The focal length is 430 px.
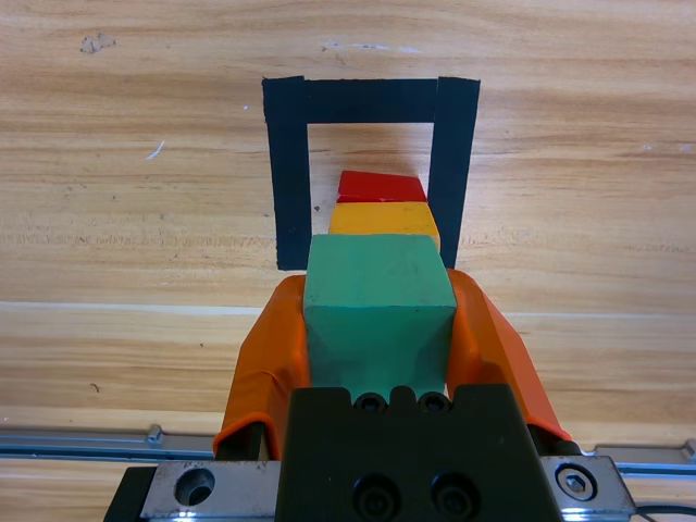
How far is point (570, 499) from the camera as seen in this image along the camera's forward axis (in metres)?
0.07

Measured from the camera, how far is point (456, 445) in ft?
0.23

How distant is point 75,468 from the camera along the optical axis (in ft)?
1.12

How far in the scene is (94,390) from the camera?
11.85 inches

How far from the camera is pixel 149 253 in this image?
24.8 cm

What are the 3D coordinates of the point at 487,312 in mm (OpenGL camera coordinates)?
(37, -13, -112)

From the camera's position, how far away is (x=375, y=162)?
8.60 inches

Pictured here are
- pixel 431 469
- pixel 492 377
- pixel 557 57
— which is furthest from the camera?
pixel 557 57

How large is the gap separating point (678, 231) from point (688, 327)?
7.1 centimetres

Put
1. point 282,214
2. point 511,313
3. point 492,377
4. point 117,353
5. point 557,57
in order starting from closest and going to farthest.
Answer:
point 492,377 < point 557,57 < point 282,214 < point 511,313 < point 117,353

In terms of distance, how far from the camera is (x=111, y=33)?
19.5 cm

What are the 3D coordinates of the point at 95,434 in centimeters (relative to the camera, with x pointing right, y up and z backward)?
(-19.0, -12.8, -31.9)

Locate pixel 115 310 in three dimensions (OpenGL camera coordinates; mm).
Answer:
(-145, -29, -268)

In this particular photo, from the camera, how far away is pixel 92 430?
320mm

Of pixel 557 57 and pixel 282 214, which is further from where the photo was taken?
pixel 282 214

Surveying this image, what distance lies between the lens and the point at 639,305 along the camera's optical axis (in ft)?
0.83

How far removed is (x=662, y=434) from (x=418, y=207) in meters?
0.28

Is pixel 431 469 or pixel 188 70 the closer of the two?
pixel 431 469

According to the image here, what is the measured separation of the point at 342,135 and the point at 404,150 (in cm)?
3.2

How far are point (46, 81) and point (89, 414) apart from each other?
232 millimetres

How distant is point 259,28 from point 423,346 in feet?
0.52

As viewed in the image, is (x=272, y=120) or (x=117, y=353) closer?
(x=272, y=120)

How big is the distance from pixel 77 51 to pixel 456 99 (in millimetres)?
180
